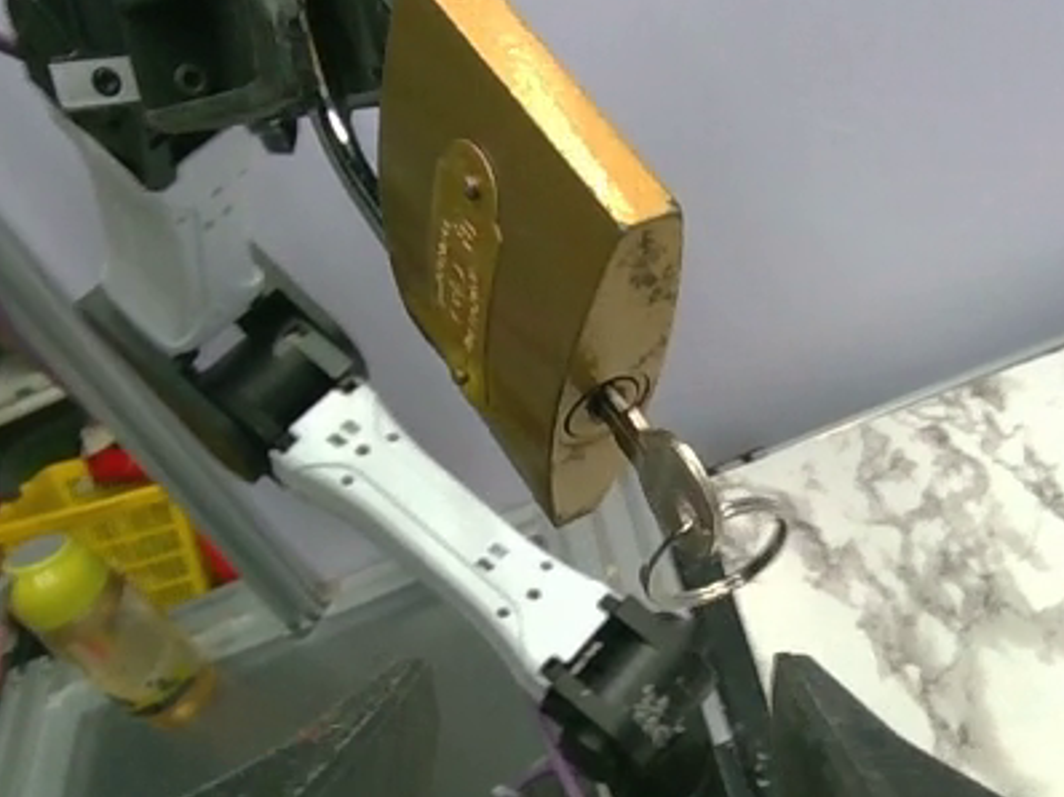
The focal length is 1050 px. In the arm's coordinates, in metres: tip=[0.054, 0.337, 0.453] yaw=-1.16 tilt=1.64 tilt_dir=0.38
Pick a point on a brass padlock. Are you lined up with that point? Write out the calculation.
Brass padlock: pixel (527, 225)
Spot straight below the gripper: below the image
Offset right in the image ~ 0.009 m
Offset up in the image ~ 0.024 m
Image right, in the arm's axes = (cos(yaw), sin(yaw)) = (cos(-1.16), sin(-1.16)) = (0.399, -0.917)
Image up, in the arm's axes = (-sin(yaw), cos(yaw)) = (0.917, 0.399)
Move = offset right * image right + offset up * image up = 0.009 * (0.399, -0.917) + 0.024 * (0.917, 0.399) = (0.026, 0.001) m
New position = tip + move = (0.054, 0.337) + (0.026, 0.001) = (0.080, 0.338) m
Distance to move = sqrt(0.026**2 + 0.001**2) = 0.026 m
Lined up (within 0.02 m)? 0.026 >= 0.02, so no
